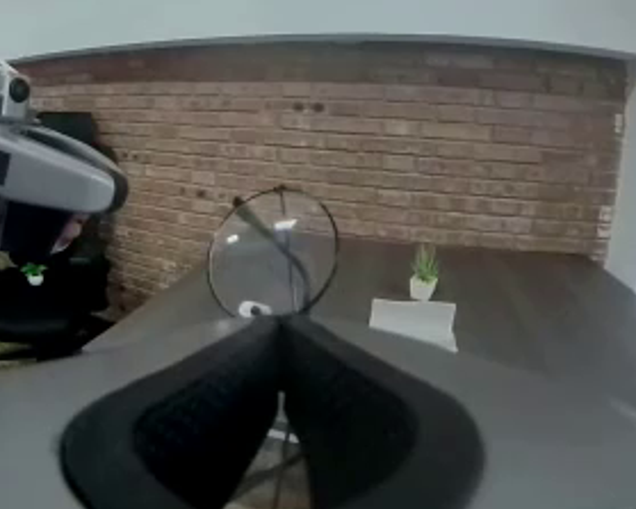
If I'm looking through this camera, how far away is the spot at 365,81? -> 40 inches
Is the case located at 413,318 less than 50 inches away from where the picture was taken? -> yep
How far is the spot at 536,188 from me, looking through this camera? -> 41 inches
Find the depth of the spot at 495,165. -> 41 inches
